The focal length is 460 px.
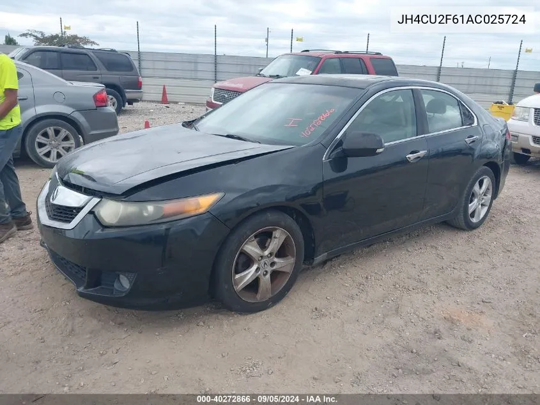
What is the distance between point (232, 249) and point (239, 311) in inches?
19.3

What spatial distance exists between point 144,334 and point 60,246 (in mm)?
775

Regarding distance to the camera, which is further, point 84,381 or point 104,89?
point 104,89

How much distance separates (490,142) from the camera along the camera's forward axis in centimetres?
487

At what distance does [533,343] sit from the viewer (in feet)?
10.1

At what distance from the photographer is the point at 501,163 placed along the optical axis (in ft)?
16.8

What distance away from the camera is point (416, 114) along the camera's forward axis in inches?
165

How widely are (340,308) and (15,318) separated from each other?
224 cm

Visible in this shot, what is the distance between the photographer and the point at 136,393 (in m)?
2.47

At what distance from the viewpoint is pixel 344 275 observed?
153 inches

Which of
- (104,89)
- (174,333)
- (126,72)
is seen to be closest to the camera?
(174,333)

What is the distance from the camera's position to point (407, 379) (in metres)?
2.68

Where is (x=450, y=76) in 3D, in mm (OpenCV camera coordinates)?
(7917, -5511, 20281)

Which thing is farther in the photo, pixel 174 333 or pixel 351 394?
pixel 174 333

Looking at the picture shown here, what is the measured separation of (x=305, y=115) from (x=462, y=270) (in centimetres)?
199

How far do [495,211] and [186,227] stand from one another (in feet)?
14.9

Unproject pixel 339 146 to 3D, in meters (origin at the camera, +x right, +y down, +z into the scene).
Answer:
(0.52, -0.42, 3.47)

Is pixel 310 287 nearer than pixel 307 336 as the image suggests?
No

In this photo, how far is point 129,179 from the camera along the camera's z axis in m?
2.87

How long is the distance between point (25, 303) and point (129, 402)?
1.33 meters

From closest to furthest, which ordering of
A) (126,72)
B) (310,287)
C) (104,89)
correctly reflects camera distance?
(310,287) < (104,89) < (126,72)

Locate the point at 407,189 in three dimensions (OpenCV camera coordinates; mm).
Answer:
(1182, -110, 3984)

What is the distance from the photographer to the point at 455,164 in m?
4.42
